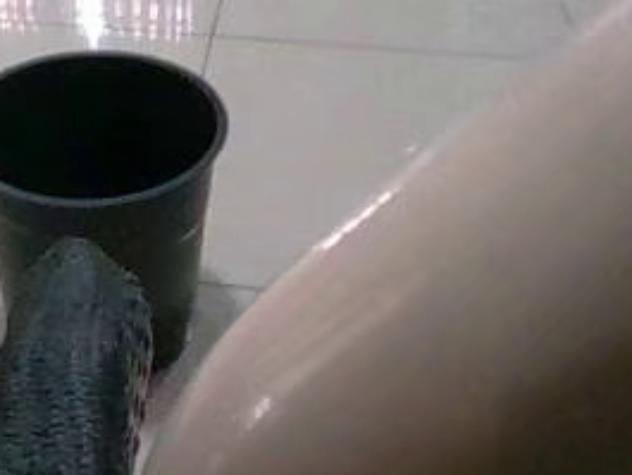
1. I want to know how far pixel (x=363, y=354) is from the camera. In centimeters, please. No need to be exact. Number only.
7
2. How far does the camera sit from pixel (x=358, y=323)? In centimeters, please. No need to be exact. Number only.
7
3. What's the depth to pixel (x=487, y=270)? In centimeters, please. No need to be exact. Number only.
7
4. Depth to pixel (x=437, y=313), please. In centimeters, please. No need to be exact. Number only.
7
5. pixel (x=614, y=163) further than 10 cm from cam
no
6. How long would a straight line from pixel (x=358, y=323) to pixel (x=332, y=449) be? In centimeters, please. No need to be exact. Number only.
1
7. How far does pixel (x=332, y=449) lie from the point of view of this shot? In centimeters, please. No need to be exact. Number only.
7
8. How far away from the viewer does pixel (x=547, y=158) sit? In centimeters, please. No need to be exact. Number only.
7
